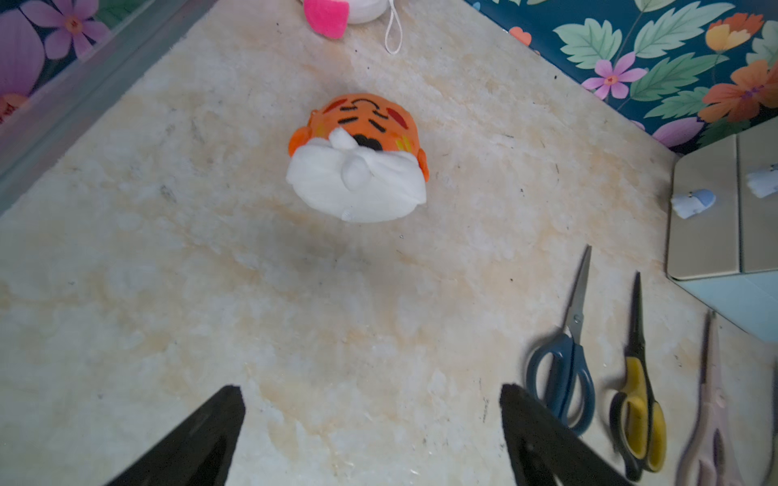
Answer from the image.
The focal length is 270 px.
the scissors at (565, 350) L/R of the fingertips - right
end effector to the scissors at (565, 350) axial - 10.6 centimeters
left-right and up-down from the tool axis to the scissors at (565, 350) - right: 16.0 centimeters, down: 9.3 centimeters
